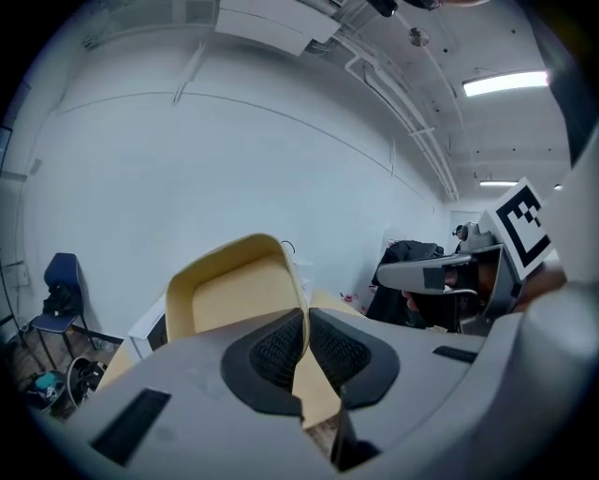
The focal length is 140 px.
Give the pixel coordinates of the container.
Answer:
(233, 294)

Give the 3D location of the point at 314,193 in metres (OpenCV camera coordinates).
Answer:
(0.117, -0.401, 1.195)

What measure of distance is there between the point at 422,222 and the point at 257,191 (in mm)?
3348

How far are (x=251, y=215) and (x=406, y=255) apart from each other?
1086 mm

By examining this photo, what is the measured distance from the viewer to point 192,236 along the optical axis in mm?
796

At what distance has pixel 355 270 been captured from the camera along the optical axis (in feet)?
5.152

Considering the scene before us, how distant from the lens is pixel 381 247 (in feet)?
5.833

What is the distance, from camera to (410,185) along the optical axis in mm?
2078

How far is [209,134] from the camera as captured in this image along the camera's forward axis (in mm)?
743

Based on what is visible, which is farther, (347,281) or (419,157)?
(419,157)

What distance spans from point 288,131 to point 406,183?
214.8 centimetres

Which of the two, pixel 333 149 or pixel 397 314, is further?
pixel 333 149

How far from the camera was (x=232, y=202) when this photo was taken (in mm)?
898

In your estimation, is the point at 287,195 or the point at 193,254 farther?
the point at 287,195

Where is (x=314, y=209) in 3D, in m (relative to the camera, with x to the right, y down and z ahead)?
(0.109, -0.262, 1.212)

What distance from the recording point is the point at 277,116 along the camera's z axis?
945mm

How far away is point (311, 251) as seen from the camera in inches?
49.21

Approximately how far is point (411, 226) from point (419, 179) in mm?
1100
